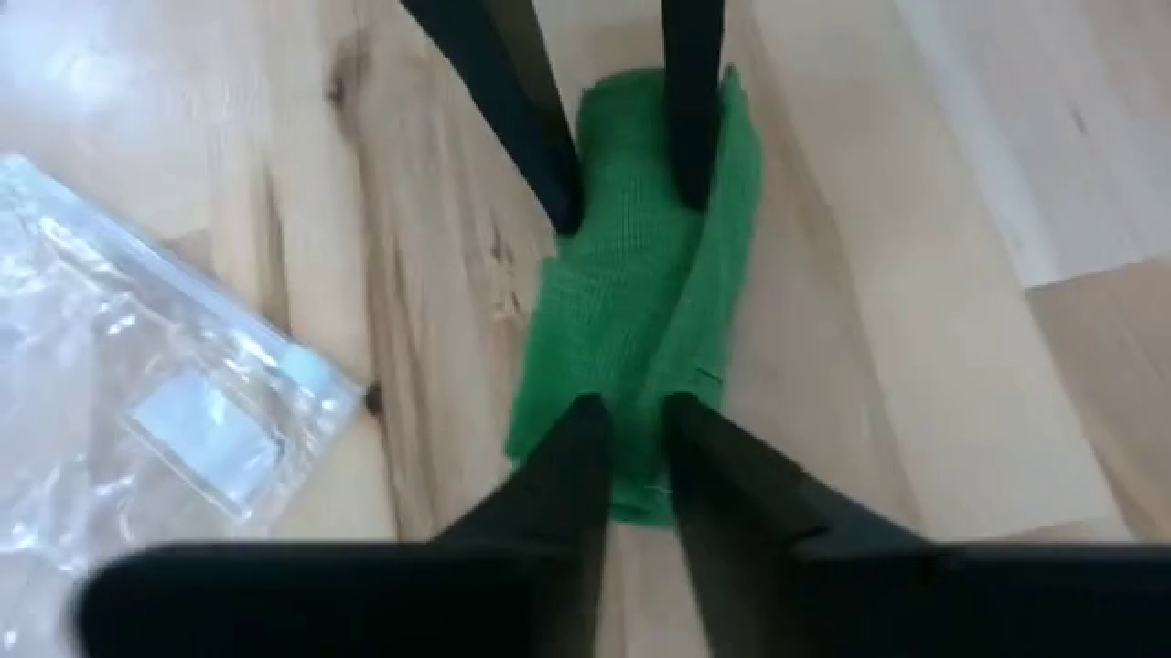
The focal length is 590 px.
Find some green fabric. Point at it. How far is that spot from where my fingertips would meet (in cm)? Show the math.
Where the fingertips would meet: pixel (640, 426), depth ~ 10.9 cm
Green fabric: pixel (644, 275), depth ~ 12.0 cm
Forward = object depth - fingertip depth = 12.0 - 10.9 = 1.1 cm
Right of the fingertips ~ 0.2 cm
Down from the fingertips ~ -2.9 cm
Distance = sqrt(forward**2 + right**2 + down**2) = sqrt(1.1**2 + 0.2**2 + (-2.9)**2) = 3.1 cm
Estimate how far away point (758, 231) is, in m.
0.153
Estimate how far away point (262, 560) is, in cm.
3.4
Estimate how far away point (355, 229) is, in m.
0.179
